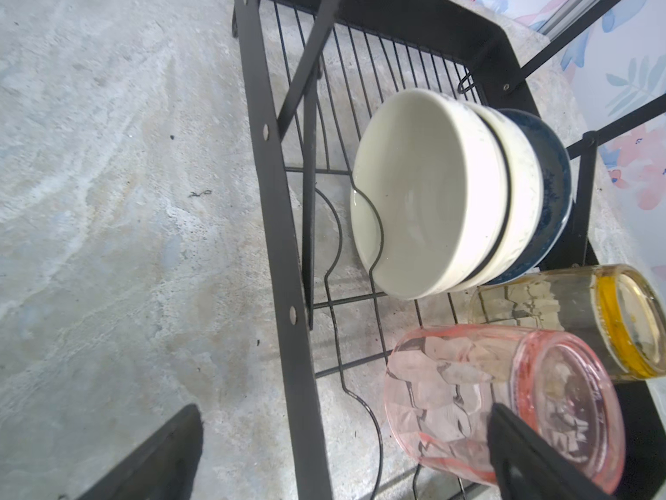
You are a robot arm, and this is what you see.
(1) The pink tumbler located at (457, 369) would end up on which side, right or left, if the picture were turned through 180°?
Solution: left
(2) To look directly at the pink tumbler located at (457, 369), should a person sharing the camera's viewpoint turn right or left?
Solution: right
